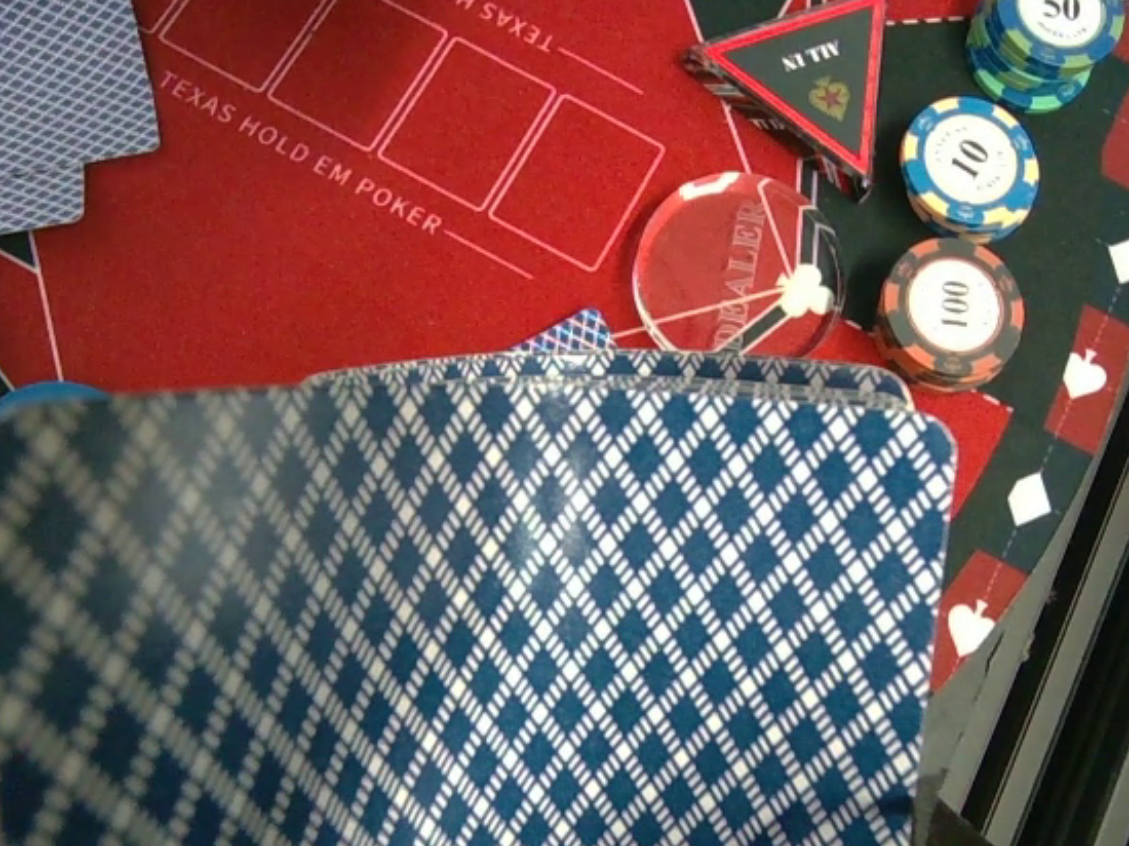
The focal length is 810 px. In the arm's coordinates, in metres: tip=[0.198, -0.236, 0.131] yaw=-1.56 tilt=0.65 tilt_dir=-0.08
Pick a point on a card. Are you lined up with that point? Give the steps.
Card: at (37, 200)
Going straight down, the gripper lands at: (604, 726)
Offset right in the picture ≈ -0.150 m
Offset up in the picture ≈ 0.124 m
Picture right, in the arm's axes = (cos(yaw), sin(yaw)) = (cos(-1.56), sin(-1.56)) = (0.011, -1.000)
Picture up, in the arm's axes = (-sin(yaw), cos(yaw)) = (1.000, 0.011)
Move = offset right * picture right + offset up * picture up = -0.150 * (0.011, -1.000) + 0.124 * (1.000, 0.011) = (0.122, 0.151) m
New position = tip + move = (0.198, -0.236) + (0.122, 0.151) = (0.320, -0.085) m
Length of the move = sqrt(0.122^2 + 0.151^2) = 0.194 m
Lined up (within 0.02 m)? 0.194 >= 0.02, so no
